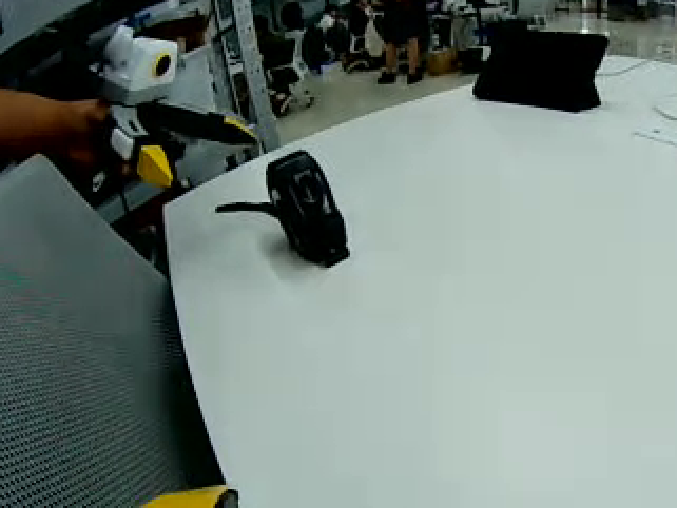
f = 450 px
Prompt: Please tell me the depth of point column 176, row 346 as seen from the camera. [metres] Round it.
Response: It's about 0.41 metres away.

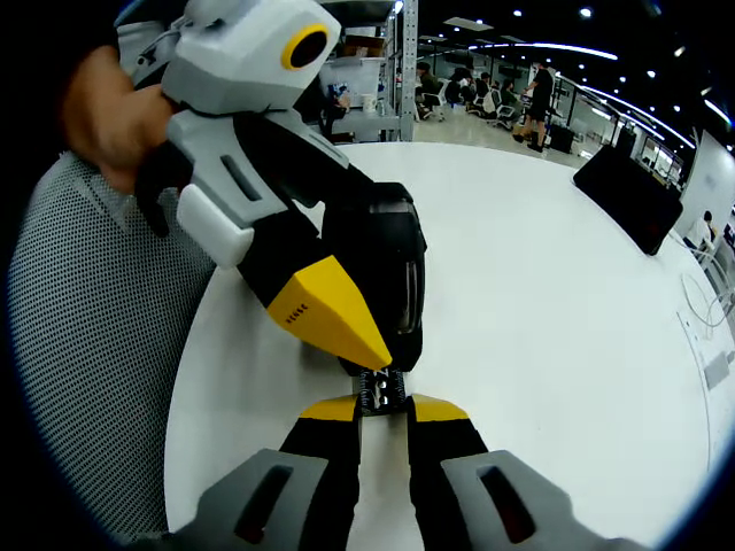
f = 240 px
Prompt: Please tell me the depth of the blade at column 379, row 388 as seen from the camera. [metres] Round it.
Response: It's about 0.12 metres away.

